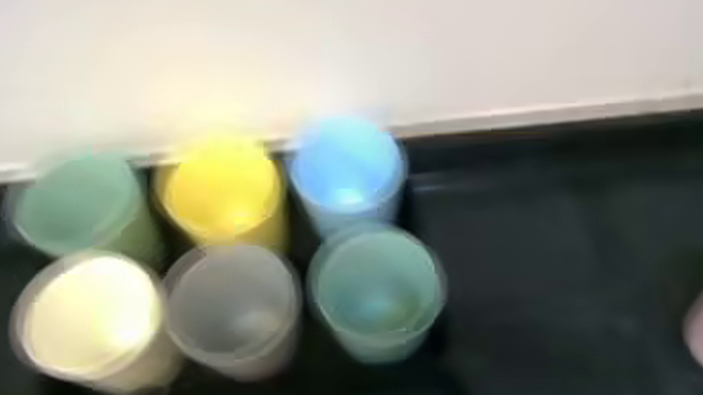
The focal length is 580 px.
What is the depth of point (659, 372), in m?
0.43
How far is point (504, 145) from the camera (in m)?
0.48
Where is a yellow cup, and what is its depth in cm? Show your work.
Position in the image: (223, 184)
Endpoints: (157, 193), (283, 193)
Size in the image = 283 − 157 = 126 px
Actual size ≈ 8.2 cm
Depth = focal length × actual size / size in the image = 580 × 8.2 / 126 = 37.7 cm
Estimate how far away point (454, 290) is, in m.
0.46
